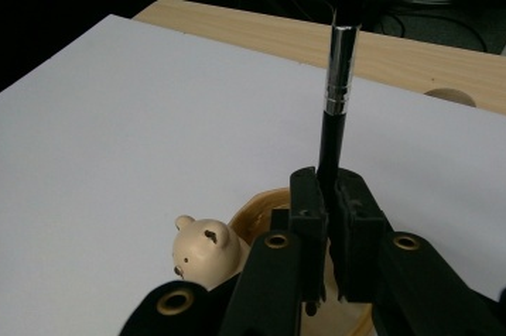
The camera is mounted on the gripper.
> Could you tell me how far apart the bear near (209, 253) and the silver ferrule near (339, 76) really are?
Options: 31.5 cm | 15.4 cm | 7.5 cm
7.5 cm
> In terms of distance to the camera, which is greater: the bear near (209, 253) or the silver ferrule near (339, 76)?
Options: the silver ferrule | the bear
the bear
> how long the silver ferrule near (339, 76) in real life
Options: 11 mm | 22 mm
22 mm
